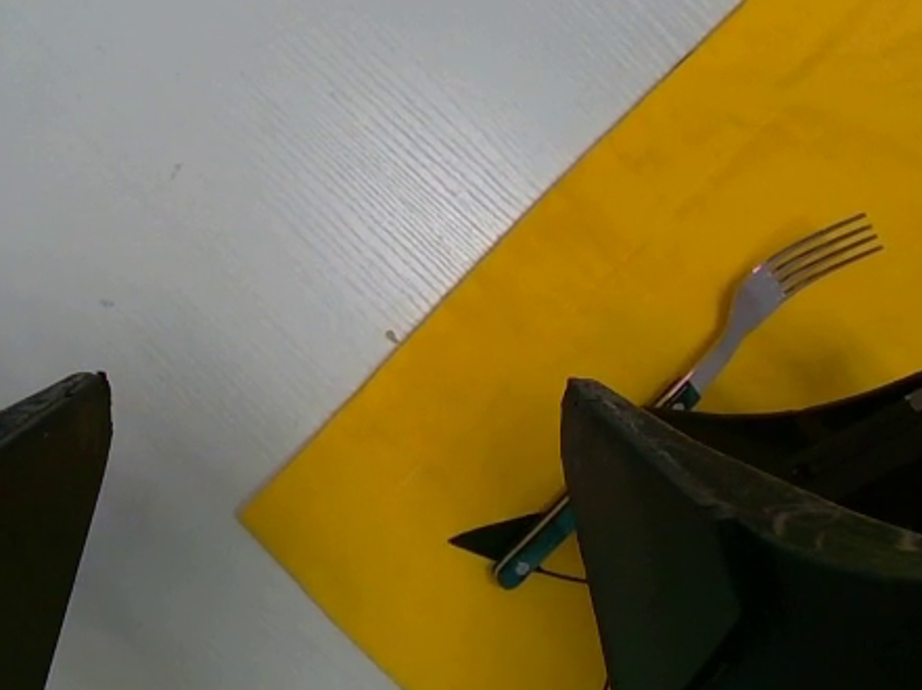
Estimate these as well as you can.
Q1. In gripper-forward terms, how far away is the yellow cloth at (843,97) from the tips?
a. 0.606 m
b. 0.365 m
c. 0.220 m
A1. c

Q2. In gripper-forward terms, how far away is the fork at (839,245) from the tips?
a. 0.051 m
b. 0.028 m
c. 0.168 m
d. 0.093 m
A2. c

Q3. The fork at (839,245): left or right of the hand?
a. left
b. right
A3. b

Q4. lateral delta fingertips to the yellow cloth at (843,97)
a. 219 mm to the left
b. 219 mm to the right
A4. b

